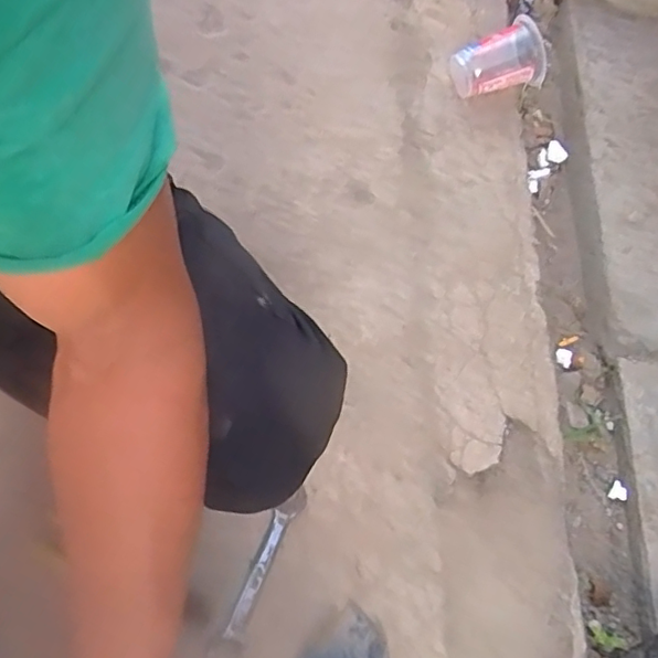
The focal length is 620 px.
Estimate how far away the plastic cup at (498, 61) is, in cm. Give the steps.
Endpoints: (448, 64), (546, 49)
Physical size ≈ 12.5 cm
Size in pixels = √((546 − 448)² + (64 − 49)²) = 99 px
Depth = focal length × physical size ÷ size in pixels = 620 × 12.5 ÷ 99 = 78.3 cm
